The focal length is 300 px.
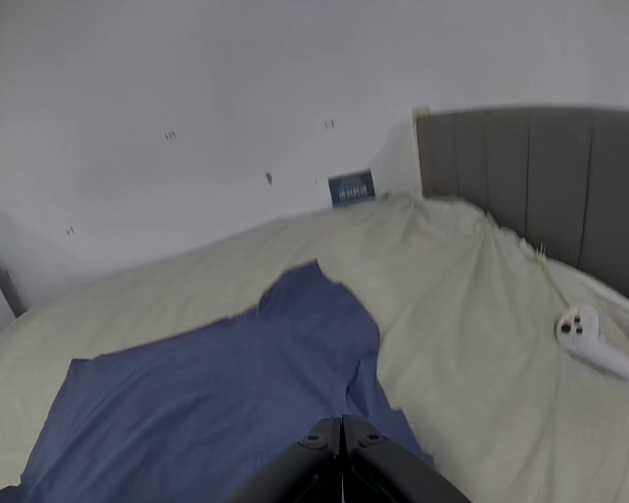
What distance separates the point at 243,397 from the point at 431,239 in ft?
1.678

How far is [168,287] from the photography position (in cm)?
80.7

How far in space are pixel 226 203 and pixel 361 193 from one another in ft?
1.792

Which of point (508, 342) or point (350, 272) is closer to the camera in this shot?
point (508, 342)

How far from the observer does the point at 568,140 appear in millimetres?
359

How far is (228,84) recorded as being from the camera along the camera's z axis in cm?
103.2

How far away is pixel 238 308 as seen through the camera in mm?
596

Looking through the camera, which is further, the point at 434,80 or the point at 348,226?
the point at 434,80

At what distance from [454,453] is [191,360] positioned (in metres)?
0.422

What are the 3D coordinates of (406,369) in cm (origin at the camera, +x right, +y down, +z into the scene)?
(11.5, 14.8, 34.9)

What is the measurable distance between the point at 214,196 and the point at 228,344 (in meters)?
0.818

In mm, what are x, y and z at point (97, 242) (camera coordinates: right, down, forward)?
(-988, -71, 1173)

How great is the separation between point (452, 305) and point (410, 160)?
2.971 ft

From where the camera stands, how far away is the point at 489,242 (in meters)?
0.551

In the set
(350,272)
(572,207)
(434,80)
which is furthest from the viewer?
(434,80)

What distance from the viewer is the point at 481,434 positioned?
23.7cm

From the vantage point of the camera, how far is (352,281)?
1.909ft

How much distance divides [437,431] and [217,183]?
1128 mm

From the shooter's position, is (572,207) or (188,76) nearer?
(572,207)

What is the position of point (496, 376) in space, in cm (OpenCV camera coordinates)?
(21.4, 14.5, 29.3)

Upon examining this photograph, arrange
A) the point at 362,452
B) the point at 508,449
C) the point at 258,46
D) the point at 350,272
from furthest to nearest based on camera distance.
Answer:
the point at 258,46, the point at 350,272, the point at 508,449, the point at 362,452

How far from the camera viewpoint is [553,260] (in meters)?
0.417

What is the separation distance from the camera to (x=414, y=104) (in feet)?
3.631
